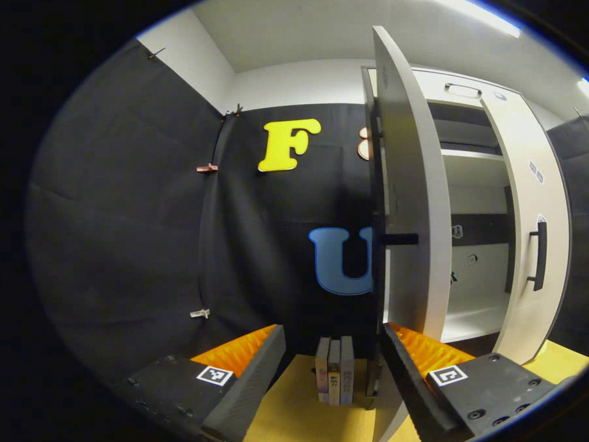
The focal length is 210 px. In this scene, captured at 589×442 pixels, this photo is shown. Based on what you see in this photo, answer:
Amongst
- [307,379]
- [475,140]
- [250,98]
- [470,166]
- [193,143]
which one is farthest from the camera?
[250,98]

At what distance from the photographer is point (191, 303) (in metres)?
0.714

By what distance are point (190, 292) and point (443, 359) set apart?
868mm

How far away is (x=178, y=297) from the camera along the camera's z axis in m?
0.662

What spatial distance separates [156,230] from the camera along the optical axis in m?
0.616

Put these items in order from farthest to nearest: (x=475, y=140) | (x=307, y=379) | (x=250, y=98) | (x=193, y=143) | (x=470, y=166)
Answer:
(x=250, y=98) > (x=193, y=143) > (x=307, y=379) > (x=475, y=140) > (x=470, y=166)

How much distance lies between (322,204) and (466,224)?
57.0cm

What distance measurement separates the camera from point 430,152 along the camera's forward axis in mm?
115

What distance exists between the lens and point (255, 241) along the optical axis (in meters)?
0.880

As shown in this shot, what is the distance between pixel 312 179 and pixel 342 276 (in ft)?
1.596

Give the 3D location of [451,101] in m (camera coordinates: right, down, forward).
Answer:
(0.357, -0.345, 0.315)

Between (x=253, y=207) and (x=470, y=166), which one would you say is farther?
(x=253, y=207)

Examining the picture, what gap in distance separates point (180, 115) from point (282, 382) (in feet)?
4.121

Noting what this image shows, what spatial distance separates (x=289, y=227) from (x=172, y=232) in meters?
0.485

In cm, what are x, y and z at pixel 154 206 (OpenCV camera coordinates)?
(-49.7, -6.4, 61.0)

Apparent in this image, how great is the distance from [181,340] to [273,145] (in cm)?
105.0

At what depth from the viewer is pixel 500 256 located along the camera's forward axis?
1.460ft

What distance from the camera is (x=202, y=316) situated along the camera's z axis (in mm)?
751

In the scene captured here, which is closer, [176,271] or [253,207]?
[176,271]

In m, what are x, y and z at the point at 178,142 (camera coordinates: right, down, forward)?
(-0.489, -0.356, 0.698)

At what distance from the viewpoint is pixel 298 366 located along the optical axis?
2.236ft

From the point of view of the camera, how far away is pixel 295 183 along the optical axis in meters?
0.903

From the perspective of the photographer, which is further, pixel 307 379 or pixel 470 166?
pixel 307 379
